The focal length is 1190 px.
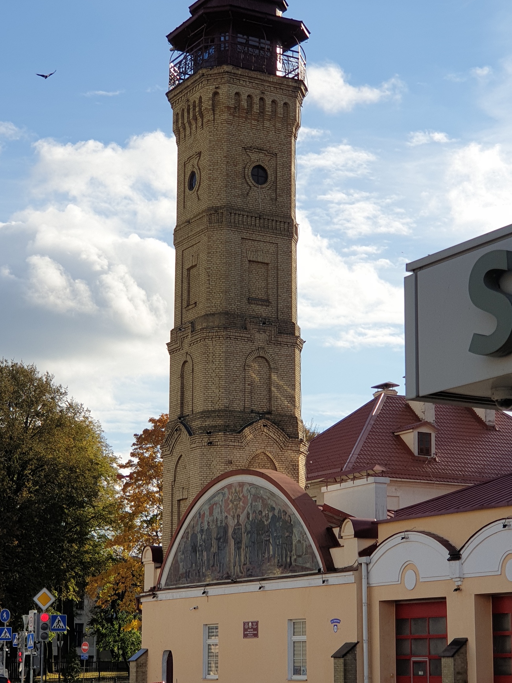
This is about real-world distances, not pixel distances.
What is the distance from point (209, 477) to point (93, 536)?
2045 centimetres

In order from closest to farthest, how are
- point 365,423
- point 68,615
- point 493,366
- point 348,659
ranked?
point 493,366 → point 348,659 → point 365,423 → point 68,615

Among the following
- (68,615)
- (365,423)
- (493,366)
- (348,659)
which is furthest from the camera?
(68,615)

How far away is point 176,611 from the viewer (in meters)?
40.1

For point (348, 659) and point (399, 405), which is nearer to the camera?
point (348, 659)

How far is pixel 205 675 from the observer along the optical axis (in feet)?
124

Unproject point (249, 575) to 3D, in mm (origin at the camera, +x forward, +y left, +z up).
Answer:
(36166, 198, -7119)

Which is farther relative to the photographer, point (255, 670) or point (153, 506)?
point (153, 506)

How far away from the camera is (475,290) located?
340 inches

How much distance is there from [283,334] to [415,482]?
8.20m

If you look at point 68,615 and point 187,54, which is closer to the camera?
point 187,54

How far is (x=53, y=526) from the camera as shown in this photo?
195 feet

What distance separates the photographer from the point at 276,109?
48810mm

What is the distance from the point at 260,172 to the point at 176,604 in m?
17.9

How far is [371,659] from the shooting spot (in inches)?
1215

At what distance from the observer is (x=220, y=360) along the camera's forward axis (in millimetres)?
44917

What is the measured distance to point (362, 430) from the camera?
4382cm

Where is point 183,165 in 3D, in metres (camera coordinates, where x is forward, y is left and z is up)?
(49.34, 3.02, 7.30)

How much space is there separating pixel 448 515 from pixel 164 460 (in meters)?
19.0

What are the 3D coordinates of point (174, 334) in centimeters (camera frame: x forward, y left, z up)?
(4769, 326, 28)

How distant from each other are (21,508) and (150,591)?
18490 millimetres

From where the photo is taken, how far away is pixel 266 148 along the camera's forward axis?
48213 millimetres

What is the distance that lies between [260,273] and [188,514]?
11114mm
